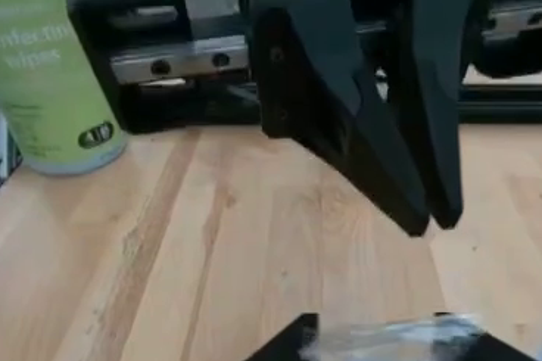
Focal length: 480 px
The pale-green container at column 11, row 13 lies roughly 43.6 centimeters from the fingertips.
